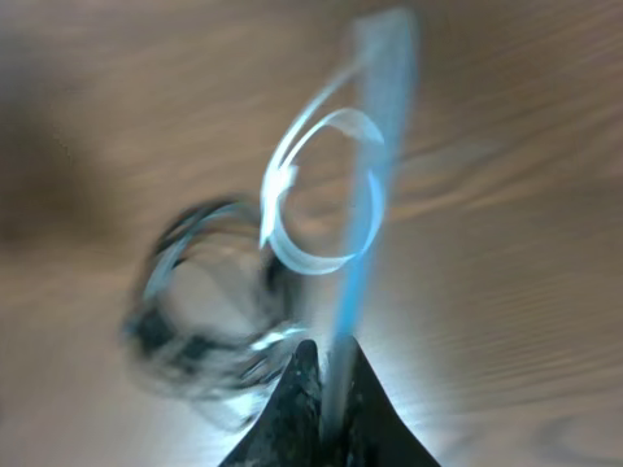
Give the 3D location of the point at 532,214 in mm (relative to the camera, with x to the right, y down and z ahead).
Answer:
(176, -15, 329)

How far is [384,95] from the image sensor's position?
0.338 m

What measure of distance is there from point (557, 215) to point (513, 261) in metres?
0.049

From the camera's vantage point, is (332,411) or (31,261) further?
(31,261)

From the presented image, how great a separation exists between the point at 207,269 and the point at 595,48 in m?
0.357

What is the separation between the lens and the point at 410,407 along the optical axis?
0.343 metres

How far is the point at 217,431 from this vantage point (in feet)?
1.177

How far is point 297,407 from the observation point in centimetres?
6.6

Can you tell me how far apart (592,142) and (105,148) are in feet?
1.308

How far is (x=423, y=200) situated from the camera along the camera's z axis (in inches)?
13.28

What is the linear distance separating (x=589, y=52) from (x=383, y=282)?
24.2 cm

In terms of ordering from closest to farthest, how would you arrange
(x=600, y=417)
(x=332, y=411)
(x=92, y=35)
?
(x=332, y=411), (x=600, y=417), (x=92, y=35)

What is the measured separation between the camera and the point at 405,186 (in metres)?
0.339

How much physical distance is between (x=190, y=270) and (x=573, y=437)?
0.339 meters

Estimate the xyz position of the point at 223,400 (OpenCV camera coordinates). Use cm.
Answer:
(-7.4, 14.1, 35.7)

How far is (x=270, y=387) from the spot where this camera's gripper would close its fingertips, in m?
0.275

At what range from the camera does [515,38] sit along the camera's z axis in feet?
1.075

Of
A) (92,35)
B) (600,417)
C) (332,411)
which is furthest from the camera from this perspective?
(92,35)

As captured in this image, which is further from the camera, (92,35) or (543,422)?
(92,35)

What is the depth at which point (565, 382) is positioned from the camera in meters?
0.330

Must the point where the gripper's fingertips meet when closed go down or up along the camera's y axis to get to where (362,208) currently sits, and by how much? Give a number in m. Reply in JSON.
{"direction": "up", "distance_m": 0.055}

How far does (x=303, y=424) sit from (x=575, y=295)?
0.340m

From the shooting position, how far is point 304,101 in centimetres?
34.5

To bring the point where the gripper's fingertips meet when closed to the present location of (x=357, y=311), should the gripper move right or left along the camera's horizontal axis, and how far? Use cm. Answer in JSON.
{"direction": "right", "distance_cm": 3.7}

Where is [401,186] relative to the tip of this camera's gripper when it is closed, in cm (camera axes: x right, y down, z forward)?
(7.2, -7.3, 24.4)

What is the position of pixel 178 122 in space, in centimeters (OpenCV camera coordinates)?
(-11.2, -9.3, 35.5)
